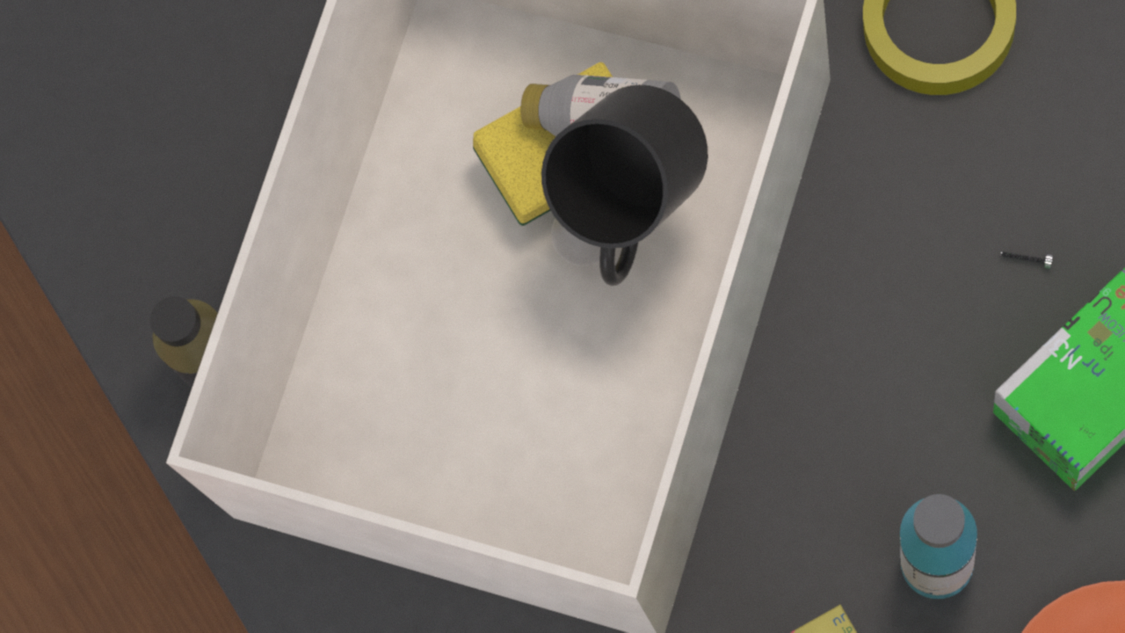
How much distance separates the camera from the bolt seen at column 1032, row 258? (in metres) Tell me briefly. Somewhere near 1.77 metres.
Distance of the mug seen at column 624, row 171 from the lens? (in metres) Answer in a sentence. I'd estimate 1.73 metres.
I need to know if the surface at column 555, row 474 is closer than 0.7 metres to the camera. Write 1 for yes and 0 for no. 0
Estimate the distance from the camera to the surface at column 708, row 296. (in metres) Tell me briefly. 1.80 metres from the camera.
